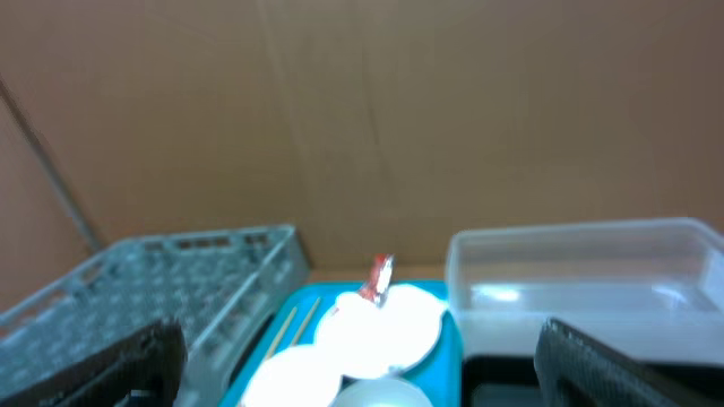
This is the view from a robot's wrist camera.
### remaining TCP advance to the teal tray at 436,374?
25.9 centimeters

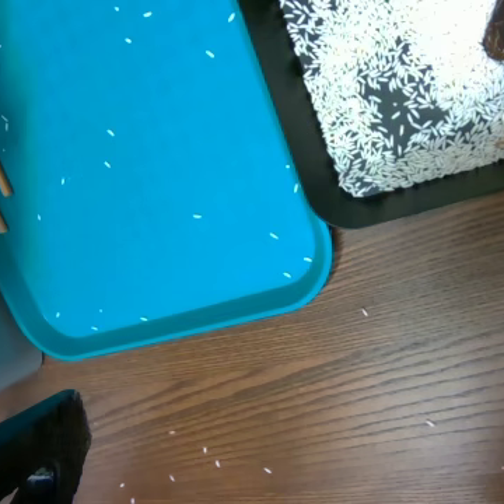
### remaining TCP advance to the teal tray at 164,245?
23.9 centimeters

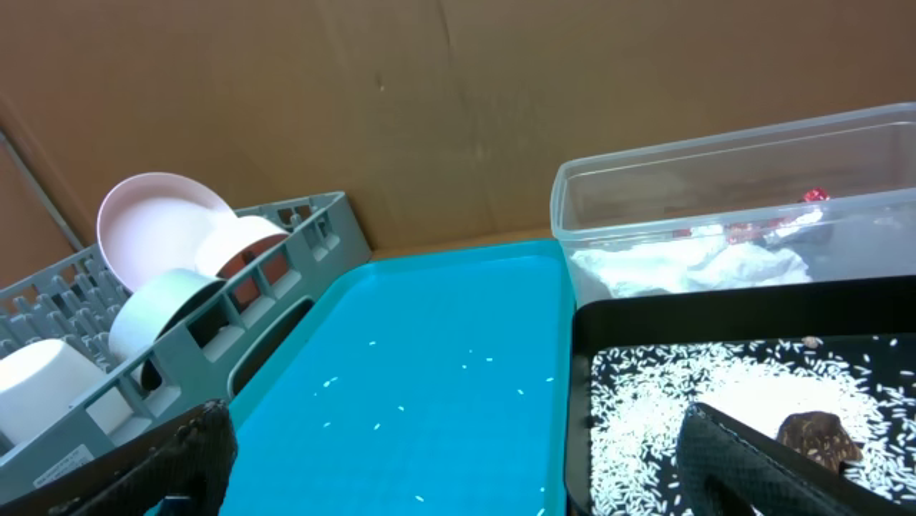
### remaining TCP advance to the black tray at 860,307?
20.1 centimeters

